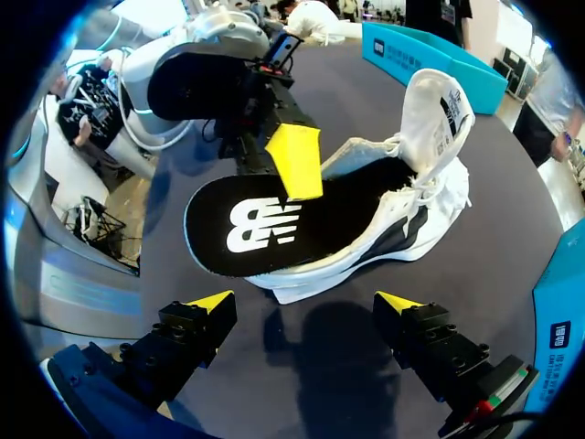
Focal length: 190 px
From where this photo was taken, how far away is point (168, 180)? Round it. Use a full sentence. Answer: The camera's distance to point (168, 180) comes out to 0.31 m.
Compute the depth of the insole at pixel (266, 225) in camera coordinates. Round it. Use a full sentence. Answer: The insole at pixel (266, 225) is at a depth of 0.10 m.
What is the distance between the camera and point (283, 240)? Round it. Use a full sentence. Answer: The distance from the camera to point (283, 240) is 0.11 m.
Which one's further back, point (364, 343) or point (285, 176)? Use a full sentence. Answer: Measured from the camera, the farther of point (364, 343) and point (285, 176) is point (364, 343).
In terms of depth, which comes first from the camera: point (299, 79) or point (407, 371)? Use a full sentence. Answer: Between point (407, 371) and point (299, 79), the nearer to the camera turns out to be point (407, 371).
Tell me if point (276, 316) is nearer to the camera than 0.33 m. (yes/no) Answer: yes
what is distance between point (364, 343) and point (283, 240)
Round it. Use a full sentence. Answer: The distance from point (364, 343) to point (283, 240) is 0.15 m.
